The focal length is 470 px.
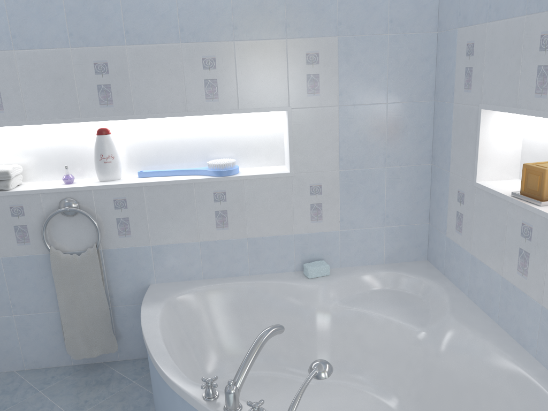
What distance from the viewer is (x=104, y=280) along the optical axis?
2.52 m

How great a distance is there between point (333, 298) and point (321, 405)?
52cm

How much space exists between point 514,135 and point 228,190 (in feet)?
4.44

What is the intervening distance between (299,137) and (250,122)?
1.02 ft

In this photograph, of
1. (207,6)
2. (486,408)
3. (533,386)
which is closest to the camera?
(533,386)

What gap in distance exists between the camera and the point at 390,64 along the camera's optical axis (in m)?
2.38

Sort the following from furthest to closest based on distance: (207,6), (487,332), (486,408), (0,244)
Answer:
(0,244) > (207,6) > (487,332) > (486,408)

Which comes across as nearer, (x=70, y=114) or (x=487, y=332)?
(x=487, y=332)

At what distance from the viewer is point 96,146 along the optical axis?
2416 millimetres

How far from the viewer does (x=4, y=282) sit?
247 centimetres

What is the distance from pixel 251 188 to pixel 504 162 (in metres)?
1.20

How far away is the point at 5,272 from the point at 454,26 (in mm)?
2527

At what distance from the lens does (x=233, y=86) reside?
2.32 meters

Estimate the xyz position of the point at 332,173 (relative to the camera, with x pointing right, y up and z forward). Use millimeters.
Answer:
(305, 167, 2496)

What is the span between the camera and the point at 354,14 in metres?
2.29

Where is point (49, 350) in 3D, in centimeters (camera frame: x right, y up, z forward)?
(-123, -79, 260)

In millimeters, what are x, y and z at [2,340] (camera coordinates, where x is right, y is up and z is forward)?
(-1462, -727, 2554)

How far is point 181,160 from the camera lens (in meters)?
2.59

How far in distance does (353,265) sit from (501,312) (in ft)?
2.80

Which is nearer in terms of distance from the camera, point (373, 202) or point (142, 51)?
point (142, 51)

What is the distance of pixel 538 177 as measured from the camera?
1726 mm

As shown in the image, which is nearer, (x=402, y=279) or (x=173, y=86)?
(x=173, y=86)

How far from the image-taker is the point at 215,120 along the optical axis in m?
2.55
